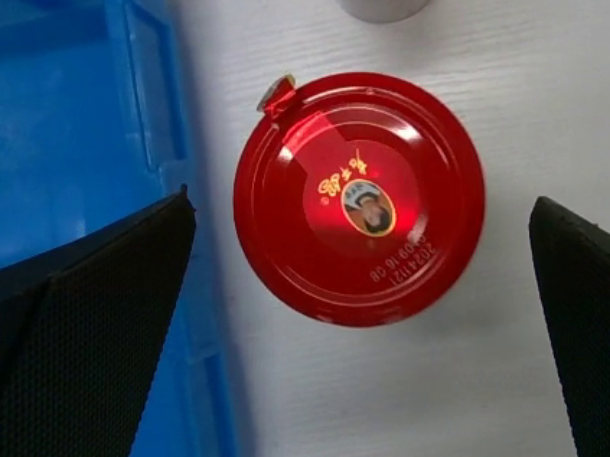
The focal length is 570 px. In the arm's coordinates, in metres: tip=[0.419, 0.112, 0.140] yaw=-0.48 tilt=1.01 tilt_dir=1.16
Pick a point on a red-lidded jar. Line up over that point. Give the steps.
Red-lidded jar: at (359, 192)
Spot straight below the gripper: (360, 209)
Error right in the picture ≈ 0.000 m
Error up in the picture ≈ 0.004 m
Picture right, in the arm's axes = (cos(yaw), sin(yaw)) = (cos(-0.48), sin(-0.48)) = (0.887, -0.462)
Picture up, in the arm's axes = (-sin(yaw), cos(yaw)) = (0.462, 0.887)
Move = error right · picture right + error up · picture up = 0.000 · (0.887, -0.462) + 0.004 · (0.462, 0.887) = (0.002, 0.004) m
Goal = tip + move = (0.419, 0.112) + (0.002, 0.004) = (0.421, 0.116) m
Length of the move = √(0.002² + 0.004²) = 0.004 m
Lined up before the move (within 0.02 m)? 0.004 < 0.02, so yes
